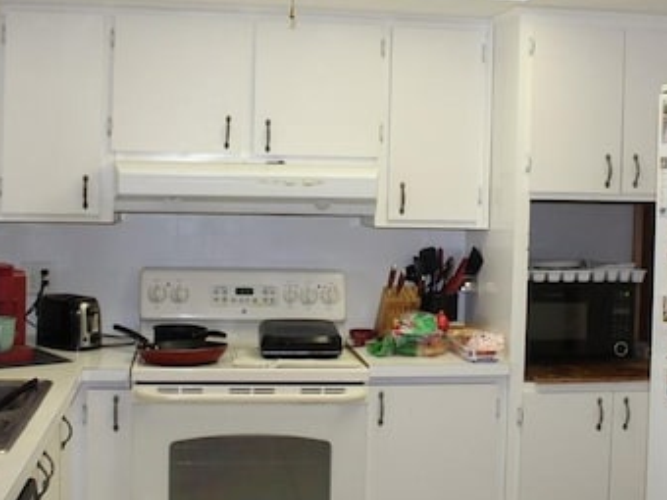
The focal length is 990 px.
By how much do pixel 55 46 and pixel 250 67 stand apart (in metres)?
0.68

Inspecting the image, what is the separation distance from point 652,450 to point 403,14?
1850mm

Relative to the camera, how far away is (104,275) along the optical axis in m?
3.89

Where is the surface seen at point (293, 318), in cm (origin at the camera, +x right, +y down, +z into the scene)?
(-15, 26, 381)

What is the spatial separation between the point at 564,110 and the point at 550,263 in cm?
58

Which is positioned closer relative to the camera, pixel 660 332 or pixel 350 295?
pixel 660 332

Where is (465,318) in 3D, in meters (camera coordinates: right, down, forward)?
(0.53, 0.27, 3.97)

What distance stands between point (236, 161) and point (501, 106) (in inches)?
38.6

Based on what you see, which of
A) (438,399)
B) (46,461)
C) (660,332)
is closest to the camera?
(660,332)

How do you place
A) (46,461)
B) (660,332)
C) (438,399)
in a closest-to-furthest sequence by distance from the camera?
(660,332) → (46,461) → (438,399)

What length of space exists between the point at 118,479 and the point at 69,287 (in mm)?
863

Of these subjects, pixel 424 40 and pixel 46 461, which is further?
pixel 424 40

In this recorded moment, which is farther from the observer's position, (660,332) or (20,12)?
(20,12)

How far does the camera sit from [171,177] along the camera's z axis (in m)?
3.32

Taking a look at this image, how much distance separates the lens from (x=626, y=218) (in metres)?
3.97

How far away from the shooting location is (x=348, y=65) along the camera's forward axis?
3.59 m

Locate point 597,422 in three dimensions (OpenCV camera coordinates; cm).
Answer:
(92, 60, 345)

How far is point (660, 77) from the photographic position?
3.50m

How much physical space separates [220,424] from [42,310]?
843mm

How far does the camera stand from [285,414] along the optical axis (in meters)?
3.32

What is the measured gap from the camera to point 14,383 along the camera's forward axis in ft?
10.00

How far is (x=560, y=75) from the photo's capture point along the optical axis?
11.2 feet

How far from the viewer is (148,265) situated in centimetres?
389
